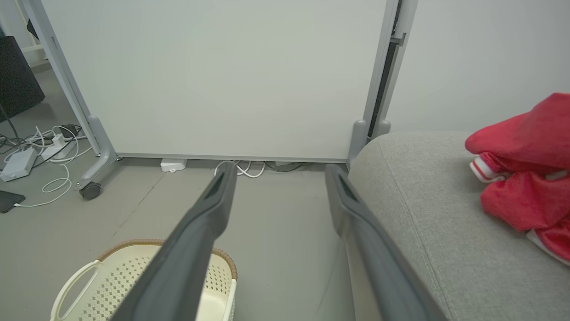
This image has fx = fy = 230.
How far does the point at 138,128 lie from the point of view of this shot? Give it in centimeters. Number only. 81
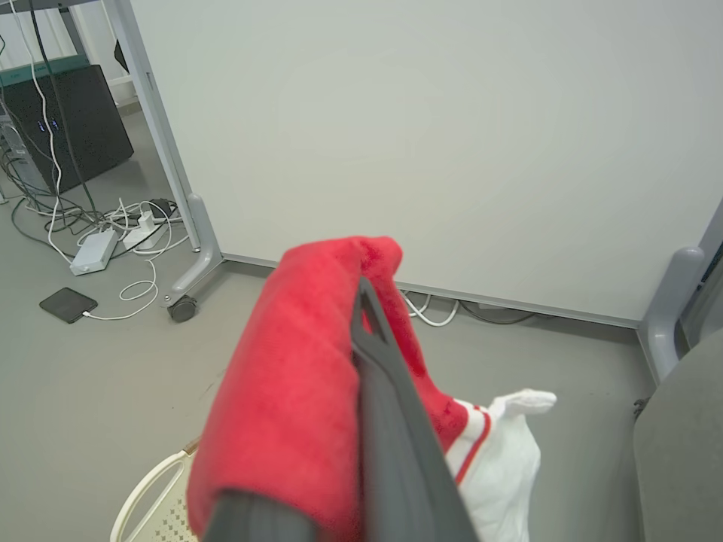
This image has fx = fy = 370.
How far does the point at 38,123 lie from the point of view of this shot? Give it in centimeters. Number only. 136
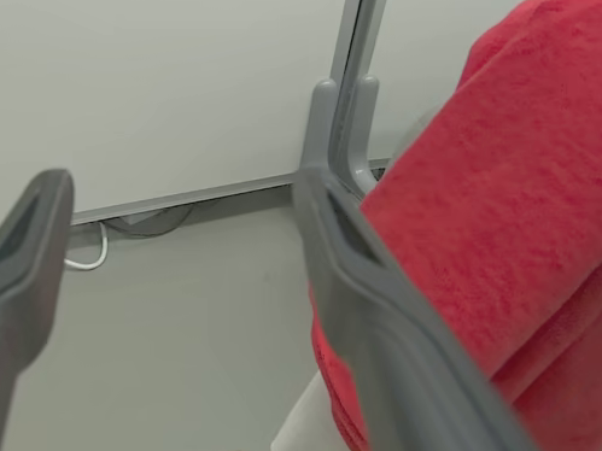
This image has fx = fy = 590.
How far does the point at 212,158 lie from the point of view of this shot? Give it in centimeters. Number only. 85
